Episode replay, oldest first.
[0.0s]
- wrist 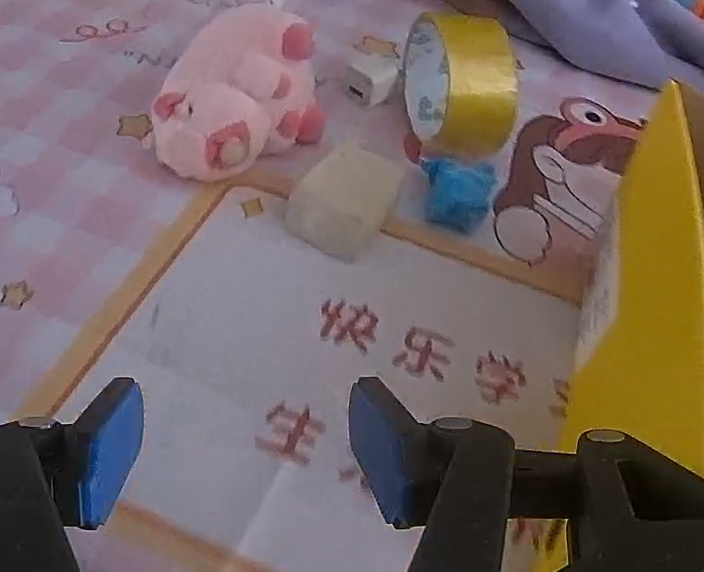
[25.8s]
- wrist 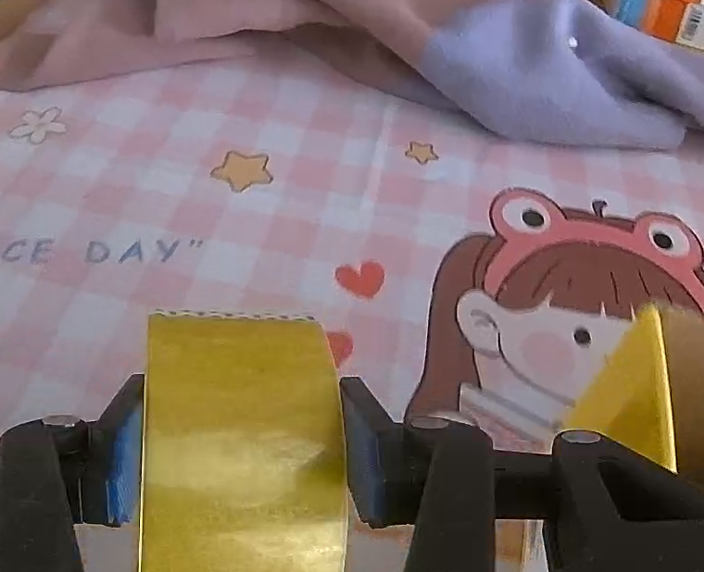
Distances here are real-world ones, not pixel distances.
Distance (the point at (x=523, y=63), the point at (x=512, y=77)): 1.2 cm.
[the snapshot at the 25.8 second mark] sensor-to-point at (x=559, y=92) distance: 41.1 cm.
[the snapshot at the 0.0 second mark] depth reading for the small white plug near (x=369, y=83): 43.0 cm.
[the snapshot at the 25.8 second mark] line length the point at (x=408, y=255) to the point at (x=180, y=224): 12.4 cm.
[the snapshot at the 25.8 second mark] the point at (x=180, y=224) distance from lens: 36.5 cm.
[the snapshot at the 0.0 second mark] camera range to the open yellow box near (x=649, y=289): 25.1 cm.
